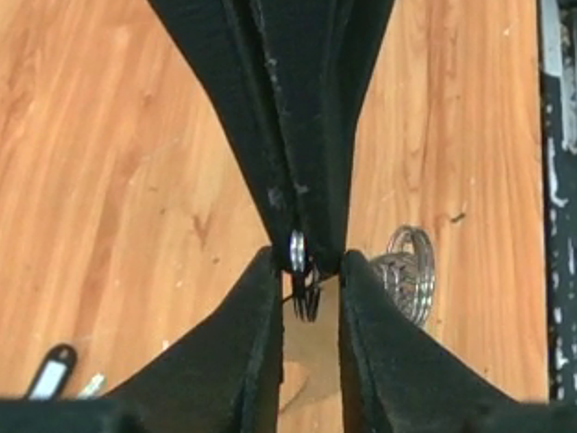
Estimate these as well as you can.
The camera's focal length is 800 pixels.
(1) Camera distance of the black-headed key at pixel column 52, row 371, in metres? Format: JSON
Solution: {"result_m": 0.474}
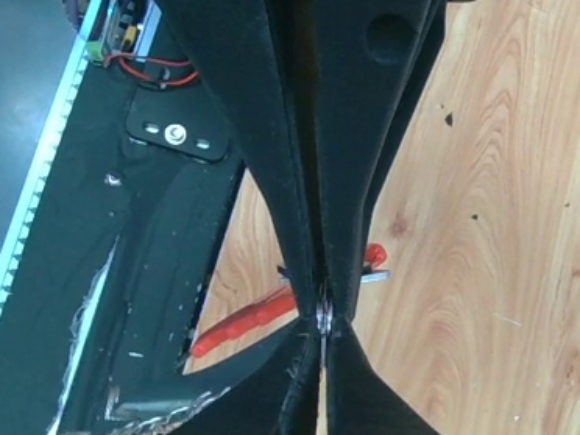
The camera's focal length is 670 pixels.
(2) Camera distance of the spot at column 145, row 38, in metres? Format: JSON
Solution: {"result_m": 0.475}
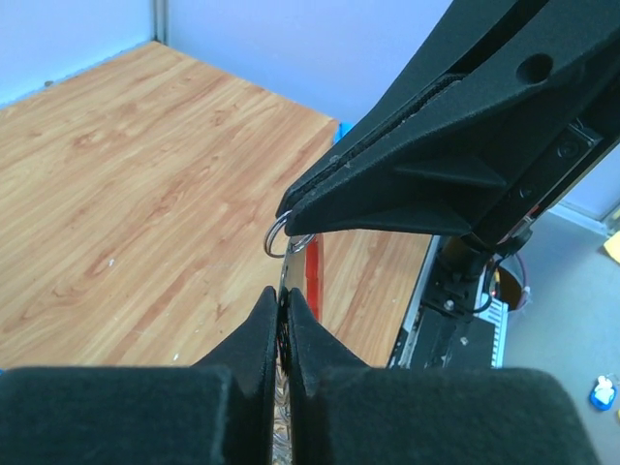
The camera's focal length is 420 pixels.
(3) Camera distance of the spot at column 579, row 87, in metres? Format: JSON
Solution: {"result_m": 0.125}
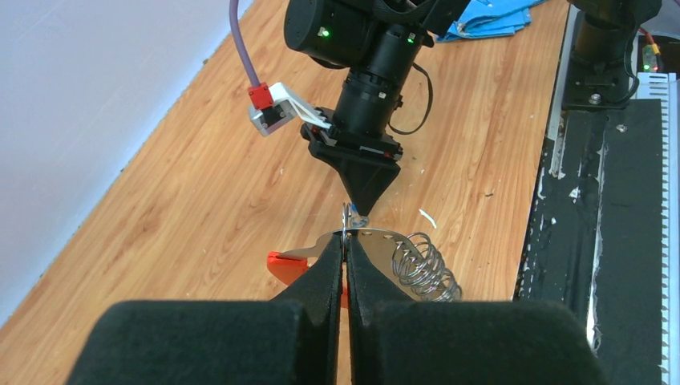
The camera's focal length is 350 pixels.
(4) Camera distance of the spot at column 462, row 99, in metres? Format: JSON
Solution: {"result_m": 0.514}
